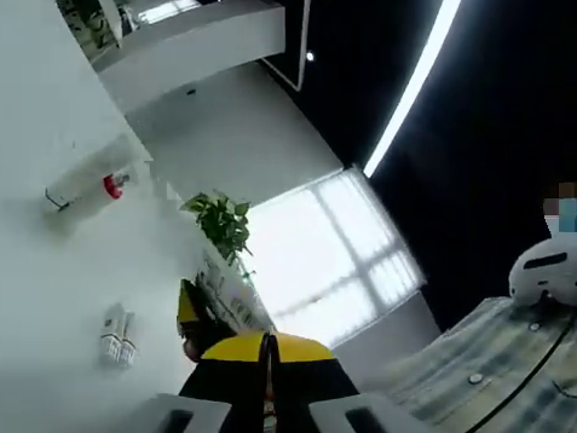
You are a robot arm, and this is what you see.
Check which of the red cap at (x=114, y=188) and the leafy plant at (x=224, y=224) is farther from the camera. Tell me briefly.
The leafy plant is the farther one.

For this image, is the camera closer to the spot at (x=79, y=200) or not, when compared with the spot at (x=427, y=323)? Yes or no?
yes

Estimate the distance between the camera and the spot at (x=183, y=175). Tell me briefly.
Approximately 2.82 metres.

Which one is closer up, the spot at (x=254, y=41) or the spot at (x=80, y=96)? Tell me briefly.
I'd say the spot at (x=80, y=96).

